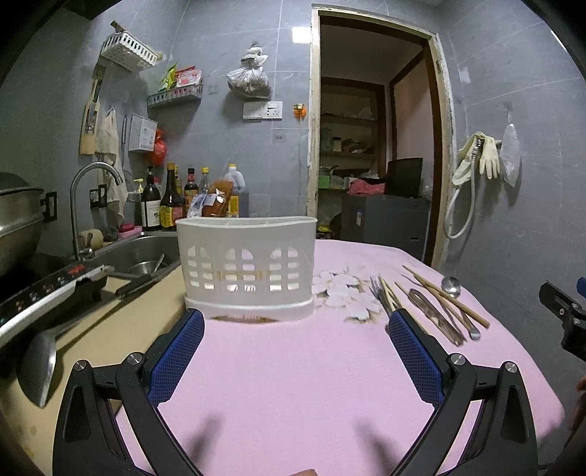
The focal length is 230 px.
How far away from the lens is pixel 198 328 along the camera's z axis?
102 millimetres

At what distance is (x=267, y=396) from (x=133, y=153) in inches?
38.94

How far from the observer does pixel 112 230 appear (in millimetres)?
606

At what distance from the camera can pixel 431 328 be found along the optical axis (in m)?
0.251

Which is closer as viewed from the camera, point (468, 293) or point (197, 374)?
point (197, 374)

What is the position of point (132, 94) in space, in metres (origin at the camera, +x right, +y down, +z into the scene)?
(-0.665, -0.631, 0.581)

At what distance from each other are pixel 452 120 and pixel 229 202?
45.86 inches

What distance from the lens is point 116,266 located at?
0.556 metres

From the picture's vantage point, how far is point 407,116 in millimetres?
1487

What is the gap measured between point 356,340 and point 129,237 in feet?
2.597

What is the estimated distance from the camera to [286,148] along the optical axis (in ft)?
2.889

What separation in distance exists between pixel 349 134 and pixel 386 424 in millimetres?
2345

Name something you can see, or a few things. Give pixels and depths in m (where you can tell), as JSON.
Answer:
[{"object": "ladle", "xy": [40, 362]}, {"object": "pink cloth", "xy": [293, 373], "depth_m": 0.189}, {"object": "sink", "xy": [139, 256], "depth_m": 0.673}, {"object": "white slotted utensil holder", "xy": [247, 265], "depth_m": 0.258}, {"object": "metal spoon", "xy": [450, 284], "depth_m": 0.319}]

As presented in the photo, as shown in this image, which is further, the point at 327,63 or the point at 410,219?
the point at 327,63

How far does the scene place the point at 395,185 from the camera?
1.591 metres

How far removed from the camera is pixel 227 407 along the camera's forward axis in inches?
5.60

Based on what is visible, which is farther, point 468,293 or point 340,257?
point 340,257

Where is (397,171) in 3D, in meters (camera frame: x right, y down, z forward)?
(0.807, -0.590, 1.547)
